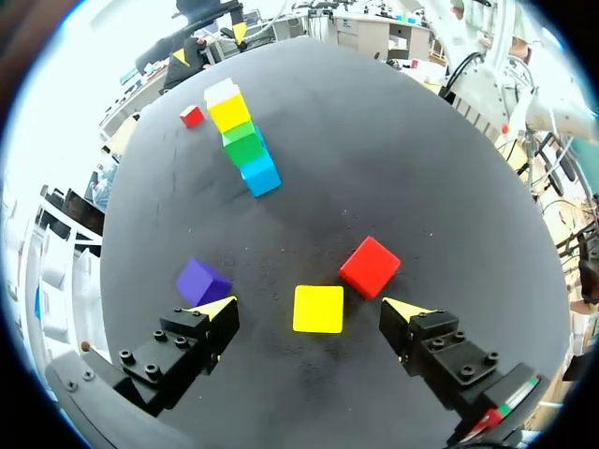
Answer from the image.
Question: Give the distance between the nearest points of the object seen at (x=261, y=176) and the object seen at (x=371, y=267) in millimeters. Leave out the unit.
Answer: 99

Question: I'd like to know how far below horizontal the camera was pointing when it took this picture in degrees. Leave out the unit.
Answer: 64

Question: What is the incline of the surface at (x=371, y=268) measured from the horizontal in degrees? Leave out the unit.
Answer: 1

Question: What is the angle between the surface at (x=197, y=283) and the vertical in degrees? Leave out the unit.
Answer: 89

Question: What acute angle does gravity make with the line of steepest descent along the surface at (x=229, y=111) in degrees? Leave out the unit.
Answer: 7

